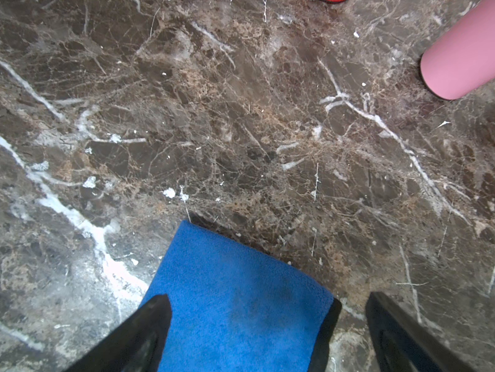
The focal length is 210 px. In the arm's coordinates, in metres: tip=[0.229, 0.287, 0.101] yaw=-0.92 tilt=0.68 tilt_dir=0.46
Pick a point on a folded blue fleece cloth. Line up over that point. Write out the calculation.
Folded blue fleece cloth: at (239, 301)
Spot straight below the gripper: (256, 274)
Gap right in the image ≈ -0.013 m
Gap up in the image ≈ -0.018 m
Image right, in the arm's axes = (cos(yaw), sin(yaw)) = (cos(-0.92), sin(-0.92)) = (0.606, -0.796)
Image up, in the arm's axes = (-sin(yaw), cos(yaw)) = (0.796, 0.606)
Move = gap right × image right + gap up × image up = -0.013 × (0.606, -0.796) + (-0.018) × (0.796, 0.606) = (-0.022, -0.001) m
Target = tip + move = (0.229, 0.287) + (-0.022, -0.001) = (0.207, 0.286) m
Length of the move = √((-0.022)² + (-0.001)²) = 0.022 m
Lined up before moving (within 0.02 m)? 0.022 ≥ 0.02, so no
